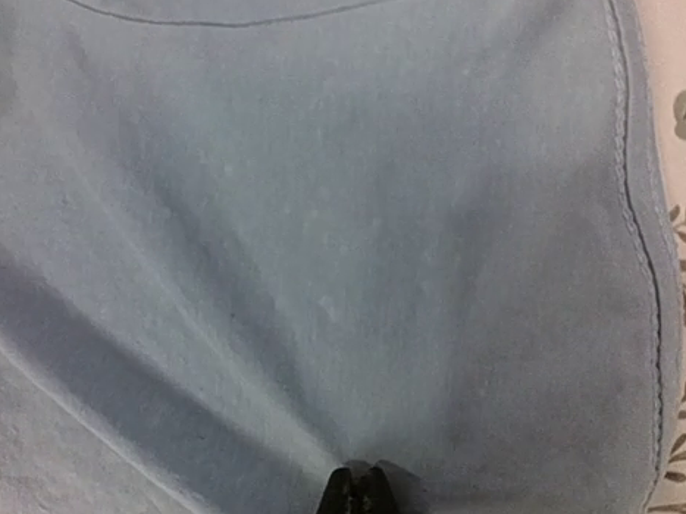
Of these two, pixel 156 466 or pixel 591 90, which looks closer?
pixel 591 90

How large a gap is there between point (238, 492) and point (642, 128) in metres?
0.11

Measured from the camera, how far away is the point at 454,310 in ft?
0.30

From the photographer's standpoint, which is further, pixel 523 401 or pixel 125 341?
pixel 125 341

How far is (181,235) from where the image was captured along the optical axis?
106 millimetres

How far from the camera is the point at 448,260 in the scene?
9.2cm

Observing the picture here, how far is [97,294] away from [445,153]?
0.09 m

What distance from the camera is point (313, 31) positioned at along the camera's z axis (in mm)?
97

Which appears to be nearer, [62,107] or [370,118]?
[370,118]

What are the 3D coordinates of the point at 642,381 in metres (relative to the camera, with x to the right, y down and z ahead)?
(0.057, 0.024, 0.082)

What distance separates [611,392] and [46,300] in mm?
134

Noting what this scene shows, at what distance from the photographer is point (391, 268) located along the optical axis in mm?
94

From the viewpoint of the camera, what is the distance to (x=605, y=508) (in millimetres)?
84

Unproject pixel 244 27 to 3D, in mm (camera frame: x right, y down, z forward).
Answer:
(-22, -50, 101)

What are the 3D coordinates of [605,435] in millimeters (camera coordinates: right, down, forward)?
(51, 35, 84)

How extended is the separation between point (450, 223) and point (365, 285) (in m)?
0.02

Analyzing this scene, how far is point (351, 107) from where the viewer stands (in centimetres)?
9.5

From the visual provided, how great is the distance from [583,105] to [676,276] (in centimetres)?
3.7

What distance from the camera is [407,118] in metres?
0.09

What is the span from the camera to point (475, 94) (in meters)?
0.09
